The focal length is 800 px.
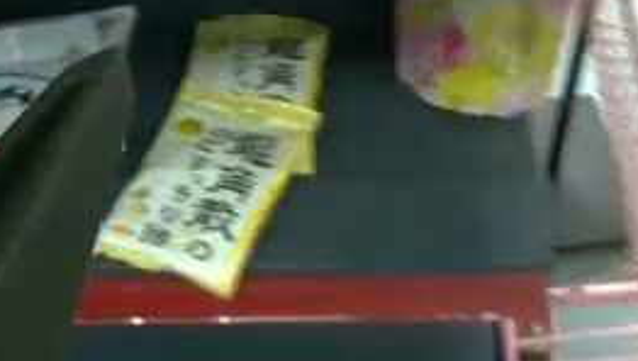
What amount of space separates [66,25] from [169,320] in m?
0.29

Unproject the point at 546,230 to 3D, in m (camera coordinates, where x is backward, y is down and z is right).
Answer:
(-0.668, 0.042, 0.191)

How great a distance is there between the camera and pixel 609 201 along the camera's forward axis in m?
1.24

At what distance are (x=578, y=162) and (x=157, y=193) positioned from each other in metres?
0.81

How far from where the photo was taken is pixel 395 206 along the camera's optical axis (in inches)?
27.32

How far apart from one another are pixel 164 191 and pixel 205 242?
63 mm

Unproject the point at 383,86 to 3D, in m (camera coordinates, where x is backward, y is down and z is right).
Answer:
(-0.767, -0.090, 0.063)

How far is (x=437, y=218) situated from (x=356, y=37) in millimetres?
219

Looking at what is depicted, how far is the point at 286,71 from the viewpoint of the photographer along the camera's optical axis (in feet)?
2.49

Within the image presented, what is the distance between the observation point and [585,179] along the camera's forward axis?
125.4cm

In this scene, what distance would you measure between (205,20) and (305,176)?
8.37 inches

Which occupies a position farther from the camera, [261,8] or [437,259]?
[261,8]

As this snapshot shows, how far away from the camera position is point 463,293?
66.4cm

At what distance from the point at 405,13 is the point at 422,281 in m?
0.24

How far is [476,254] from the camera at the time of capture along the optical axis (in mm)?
662

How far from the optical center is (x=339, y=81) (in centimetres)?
77.3

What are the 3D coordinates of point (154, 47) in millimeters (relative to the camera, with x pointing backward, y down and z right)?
(-814, -134, -164)

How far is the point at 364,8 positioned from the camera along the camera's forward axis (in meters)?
0.80

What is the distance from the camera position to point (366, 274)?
0.66m
